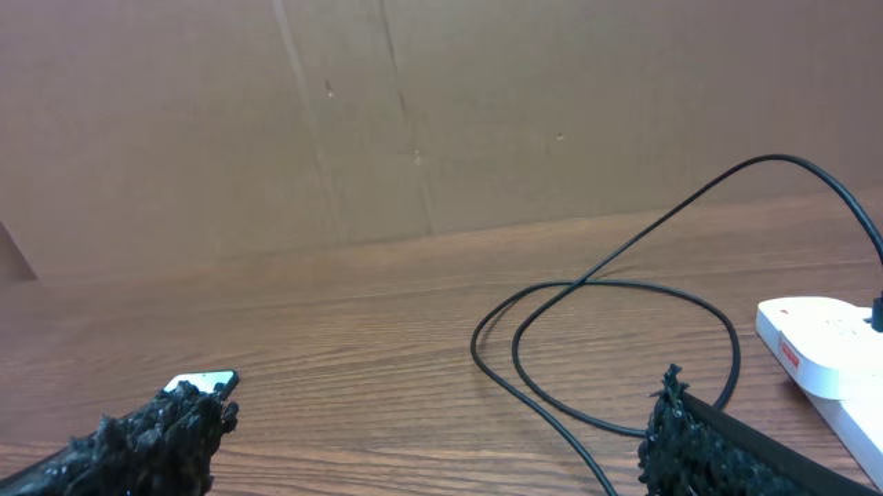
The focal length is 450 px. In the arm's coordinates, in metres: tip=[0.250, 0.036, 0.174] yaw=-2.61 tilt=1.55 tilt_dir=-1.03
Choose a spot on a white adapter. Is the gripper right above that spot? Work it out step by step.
White adapter: at (822, 342)
Spot straight below the gripper: below the picture
Offset right in the picture ≈ 0.204 m
Offset up in the picture ≈ 0.144 m
Picture right, in the arm's axes = (cos(yaw), sin(yaw)) = (cos(-2.61), sin(-2.61)) = (-0.862, -0.507)
Picture up, in the arm's axes = (-sin(yaw), cos(yaw)) = (0.507, -0.862)
Move = offset right × picture right + offset up × picture up = 0.204 × (-0.862, -0.507) + 0.144 × (0.507, -0.862) = (-0.103, -0.228) m
New position = tip + move = (0.250, 0.036) + (-0.103, -0.228) = (0.147, -0.192) m
Length of the move = √((-0.103)² + (-0.228)²) = 0.250 m
Lined up (within 0.02 m)? 0.250 ≥ 0.02, so no
